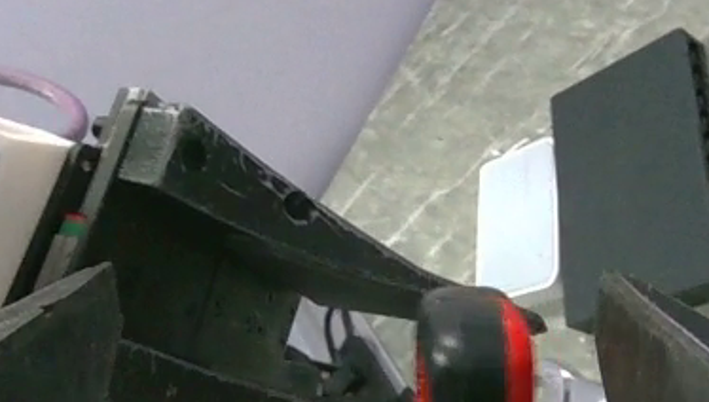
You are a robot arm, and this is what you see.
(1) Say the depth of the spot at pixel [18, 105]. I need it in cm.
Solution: 66.2 cm
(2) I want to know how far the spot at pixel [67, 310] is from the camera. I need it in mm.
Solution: 129 mm
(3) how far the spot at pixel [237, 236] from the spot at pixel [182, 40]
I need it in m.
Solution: 0.521 m
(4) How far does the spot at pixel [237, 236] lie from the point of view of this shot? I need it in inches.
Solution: 8.2 in
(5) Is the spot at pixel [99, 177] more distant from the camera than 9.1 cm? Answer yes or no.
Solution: Yes
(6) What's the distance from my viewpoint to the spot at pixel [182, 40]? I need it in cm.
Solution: 69.7 cm
